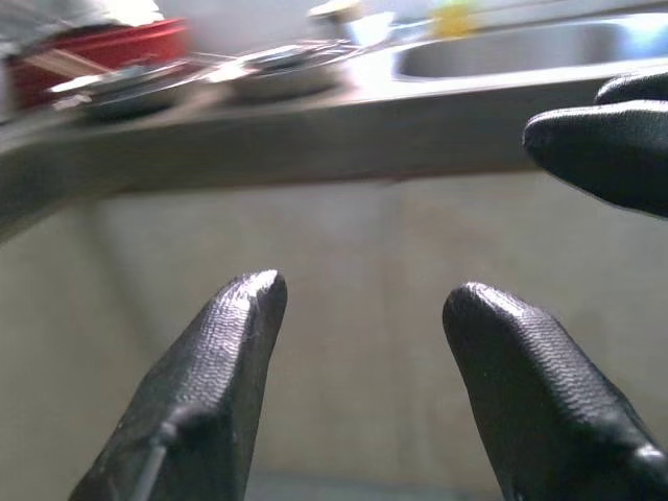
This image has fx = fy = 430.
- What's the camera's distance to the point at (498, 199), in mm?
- Approximately 479 mm
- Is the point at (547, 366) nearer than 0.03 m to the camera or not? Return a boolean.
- False
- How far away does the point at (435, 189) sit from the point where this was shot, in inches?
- Approximately 19.2 in
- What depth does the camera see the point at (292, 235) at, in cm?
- Approximately 56.6 cm
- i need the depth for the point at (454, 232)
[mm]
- Approximately 516 mm
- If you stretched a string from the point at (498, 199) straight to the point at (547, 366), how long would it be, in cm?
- Approximately 44.8 cm
